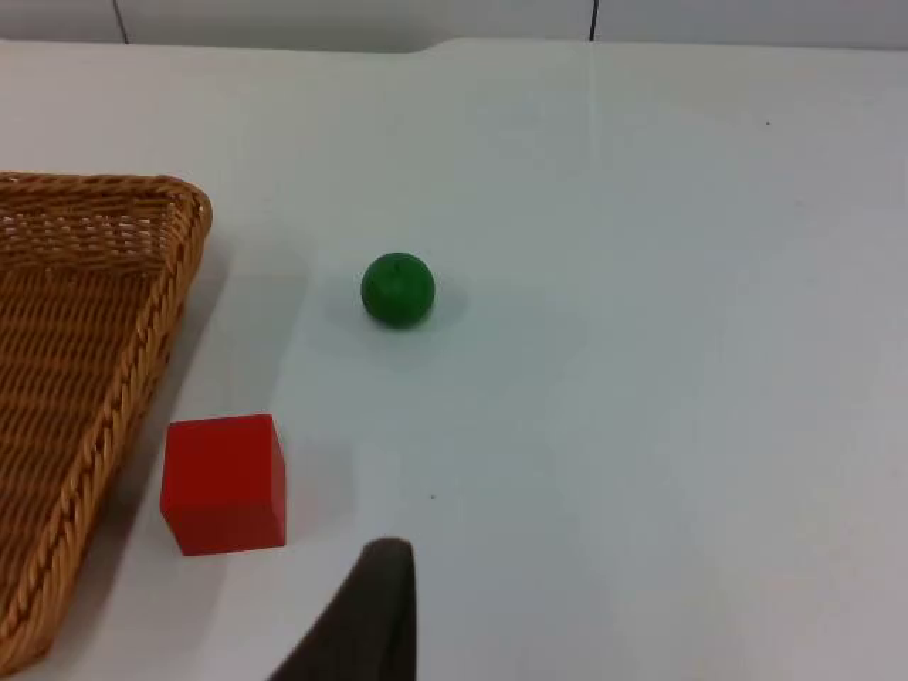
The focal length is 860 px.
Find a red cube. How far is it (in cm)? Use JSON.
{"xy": [222, 488], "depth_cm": 39.5}
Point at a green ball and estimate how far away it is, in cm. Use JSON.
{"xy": [399, 284], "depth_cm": 50.1}
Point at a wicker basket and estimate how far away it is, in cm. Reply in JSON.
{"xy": [100, 251], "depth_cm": 52.7}
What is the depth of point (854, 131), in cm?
65.7
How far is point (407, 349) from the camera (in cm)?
51.3
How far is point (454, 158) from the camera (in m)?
0.632
